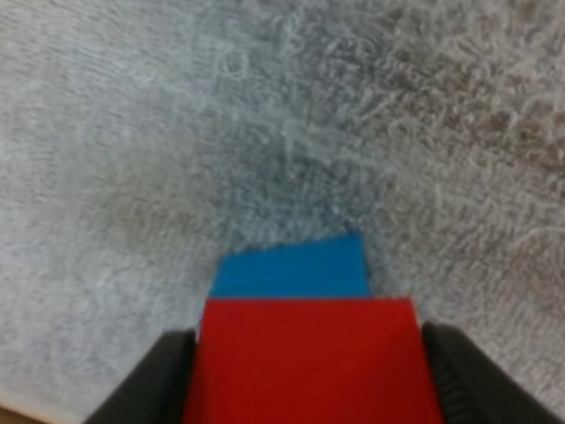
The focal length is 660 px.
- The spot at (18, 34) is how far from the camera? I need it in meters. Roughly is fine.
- Approx. 0.16 m
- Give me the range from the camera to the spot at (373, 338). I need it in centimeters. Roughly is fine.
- Approx. 12 cm
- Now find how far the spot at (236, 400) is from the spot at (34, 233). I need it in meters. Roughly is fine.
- Approx. 0.10 m
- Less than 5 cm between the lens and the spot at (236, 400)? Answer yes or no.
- No
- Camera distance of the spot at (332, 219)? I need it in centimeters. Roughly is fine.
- Approx. 18 cm
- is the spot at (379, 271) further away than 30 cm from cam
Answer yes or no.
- No
